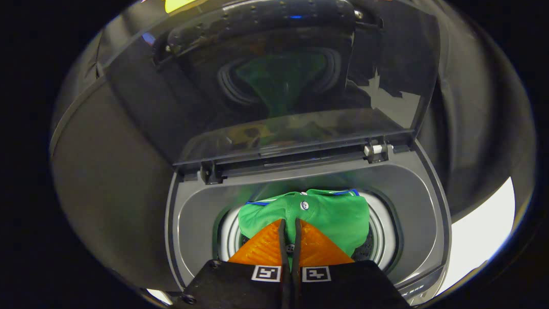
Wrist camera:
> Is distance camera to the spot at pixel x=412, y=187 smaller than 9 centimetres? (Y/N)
N
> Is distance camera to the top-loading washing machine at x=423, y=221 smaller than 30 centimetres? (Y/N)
Y
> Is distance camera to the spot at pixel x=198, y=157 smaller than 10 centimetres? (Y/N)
N
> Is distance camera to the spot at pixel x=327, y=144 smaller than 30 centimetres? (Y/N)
Y
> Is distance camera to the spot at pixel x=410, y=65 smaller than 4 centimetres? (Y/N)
N
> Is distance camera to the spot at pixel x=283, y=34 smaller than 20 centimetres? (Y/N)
Y
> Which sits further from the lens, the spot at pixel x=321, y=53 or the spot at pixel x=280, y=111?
The spot at pixel x=280, y=111
